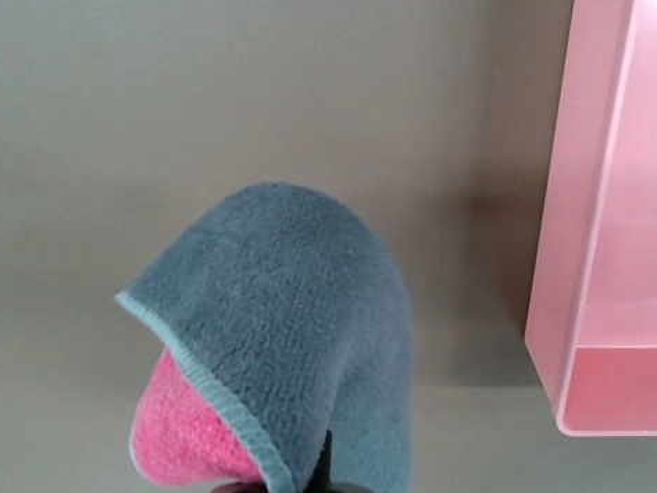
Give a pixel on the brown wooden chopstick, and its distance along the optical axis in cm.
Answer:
There isn't a brown wooden chopstick in this view.
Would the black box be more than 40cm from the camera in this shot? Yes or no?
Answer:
I don't see any black box in this image.
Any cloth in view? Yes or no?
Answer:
yes
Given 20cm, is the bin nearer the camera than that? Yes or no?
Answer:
no
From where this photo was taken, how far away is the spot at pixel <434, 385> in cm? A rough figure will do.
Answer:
46cm
